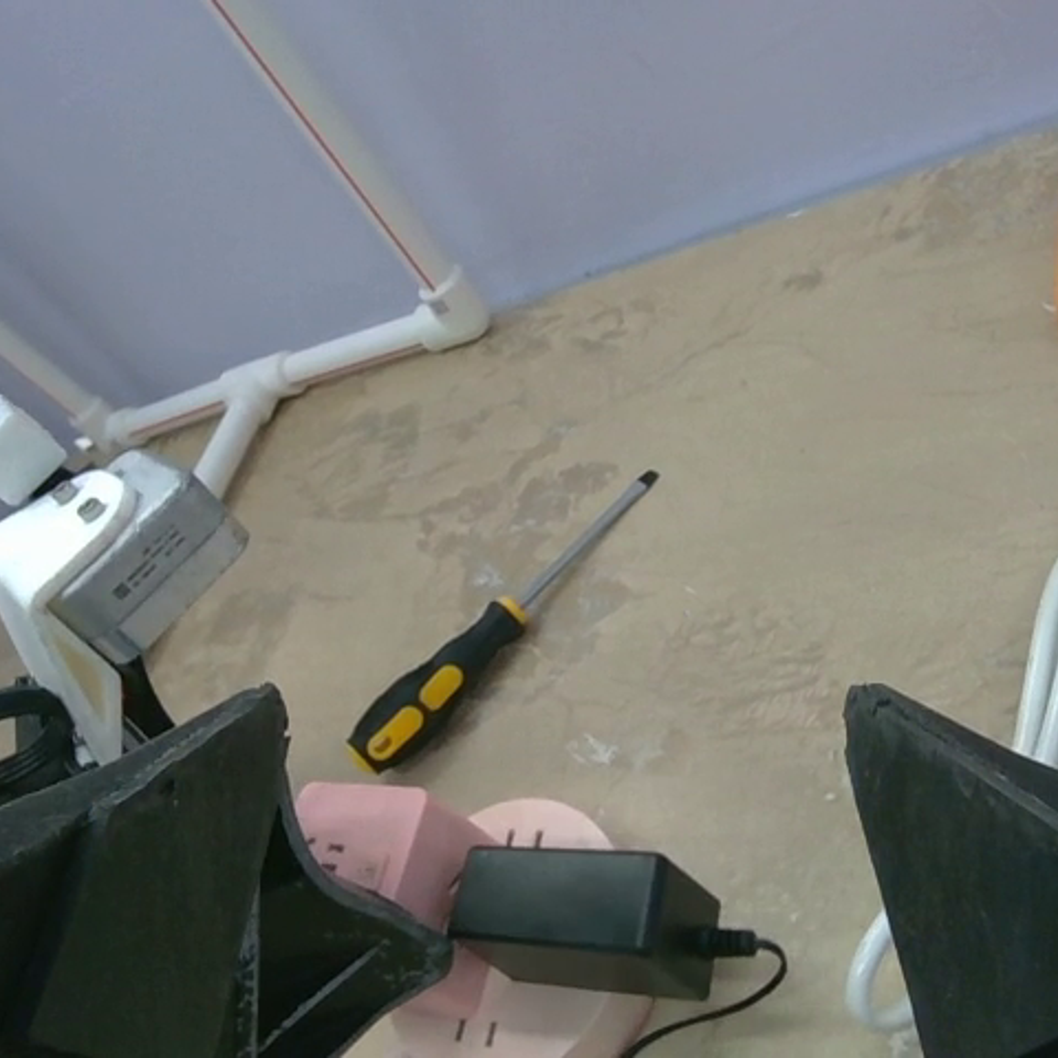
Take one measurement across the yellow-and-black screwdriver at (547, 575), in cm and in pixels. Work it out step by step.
Physical size: about 20.0 cm
Edge pixels: (360, 763), (653, 470)
Size in pixels = sqrt((653 - 360)^2 + (763 - 470)^2) = 414 px
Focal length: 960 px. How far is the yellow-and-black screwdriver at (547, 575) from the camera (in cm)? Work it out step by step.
Depth = focal length * physical size / size in pixels = 960 * 20.0 / 414 = 46.4 cm
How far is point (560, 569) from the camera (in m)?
0.472
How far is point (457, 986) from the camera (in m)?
0.322
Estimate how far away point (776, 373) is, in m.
0.491
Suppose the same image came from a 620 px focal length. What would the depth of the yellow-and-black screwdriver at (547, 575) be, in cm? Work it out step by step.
Depth = focal length * physical size / size in pixels = 620 * 20.0 / 414 = 30.0 cm
